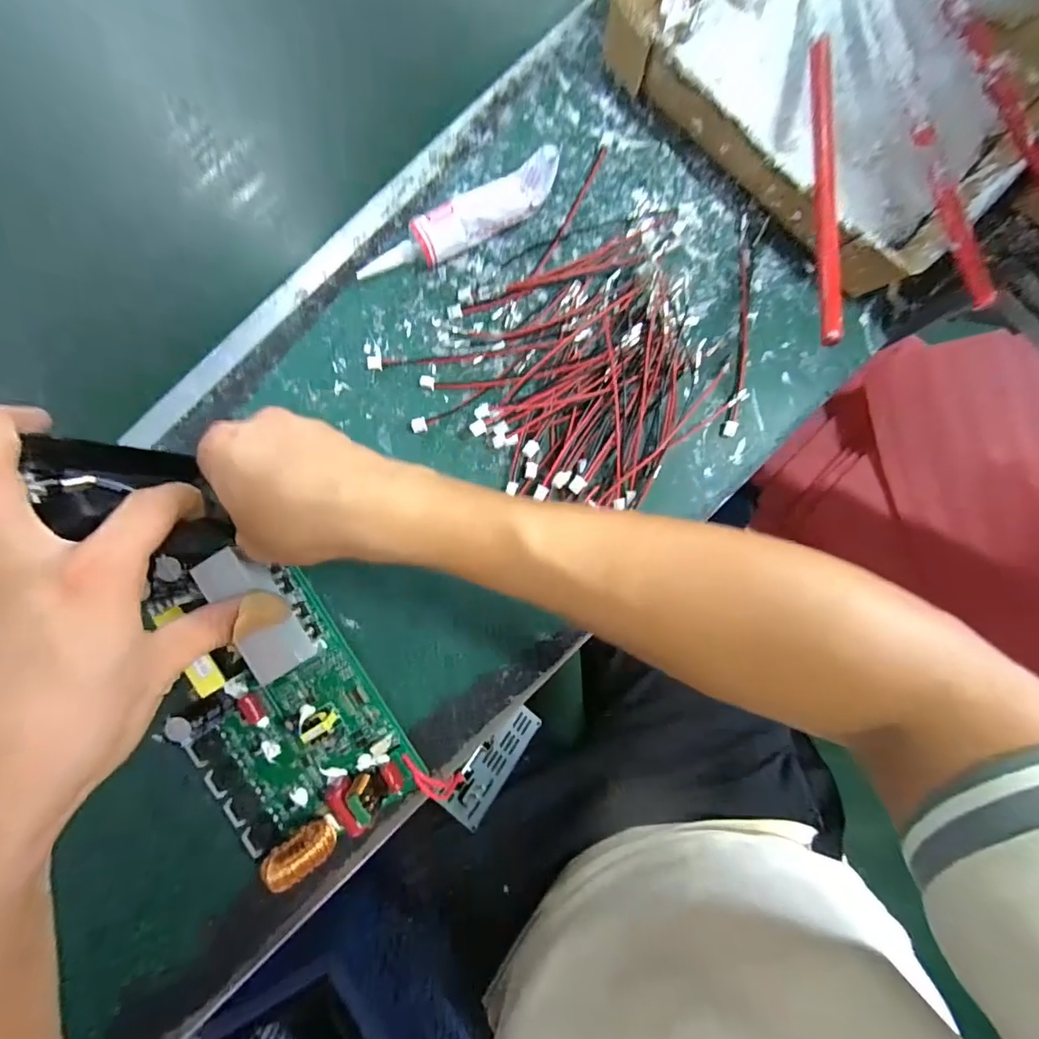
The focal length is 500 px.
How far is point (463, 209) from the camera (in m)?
0.281
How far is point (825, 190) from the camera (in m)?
0.271
